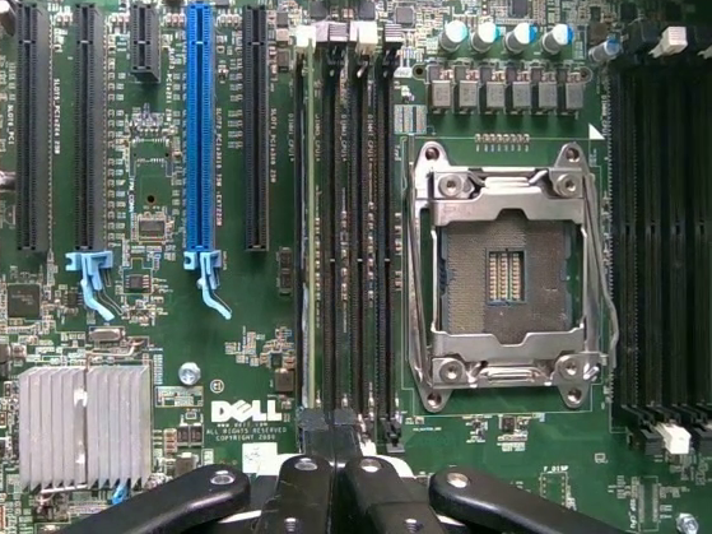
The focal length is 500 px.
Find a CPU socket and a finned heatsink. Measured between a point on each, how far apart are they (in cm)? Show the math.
CPU socket: pixel (507, 260), depth ≈ 19.3 cm
Finned heatsink: pixel (84, 426), depth ≈ 18.1 cm
Gap across the image ≈ 16.9 cm
Depth gap = 19.3 - 18.1 = 1.2 cm
Straight-line distance = sqrt(gap across the image^2 + depth gap^2) = sqrt(16.9^2 + 1.2^2) = 16.9 cm
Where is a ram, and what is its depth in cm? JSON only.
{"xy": [303, 228], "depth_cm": 19.0}
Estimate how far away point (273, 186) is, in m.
0.19
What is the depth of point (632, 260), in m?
0.20
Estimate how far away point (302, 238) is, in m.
0.19
